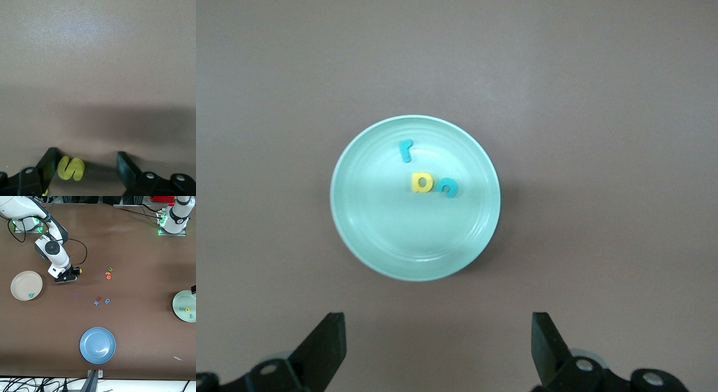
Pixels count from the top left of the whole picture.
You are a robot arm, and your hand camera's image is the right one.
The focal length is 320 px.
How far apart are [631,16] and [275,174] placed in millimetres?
461

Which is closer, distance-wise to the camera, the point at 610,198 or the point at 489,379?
the point at 610,198

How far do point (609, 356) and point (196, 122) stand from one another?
612 millimetres

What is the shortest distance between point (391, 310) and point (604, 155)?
338 mm

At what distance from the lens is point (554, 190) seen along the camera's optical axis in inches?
15.43

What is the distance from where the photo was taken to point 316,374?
12.0 centimetres

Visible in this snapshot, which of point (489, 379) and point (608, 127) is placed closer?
point (608, 127)

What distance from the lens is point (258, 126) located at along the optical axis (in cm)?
37.7

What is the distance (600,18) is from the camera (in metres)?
0.355

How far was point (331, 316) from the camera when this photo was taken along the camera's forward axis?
14.6cm

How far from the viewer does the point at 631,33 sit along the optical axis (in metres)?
0.358

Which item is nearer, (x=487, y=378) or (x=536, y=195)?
(x=536, y=195)

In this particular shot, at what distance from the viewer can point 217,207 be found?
396 mm

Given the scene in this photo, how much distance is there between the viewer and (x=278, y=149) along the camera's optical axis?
0.382 m

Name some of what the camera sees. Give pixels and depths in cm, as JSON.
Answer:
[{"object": "green plate", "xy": [416, 237], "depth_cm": 39.6}]

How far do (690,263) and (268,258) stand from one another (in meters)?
0.551

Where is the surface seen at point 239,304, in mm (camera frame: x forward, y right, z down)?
(421, -296, 142)

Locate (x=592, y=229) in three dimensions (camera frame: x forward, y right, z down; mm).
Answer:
(402, 169, 39)
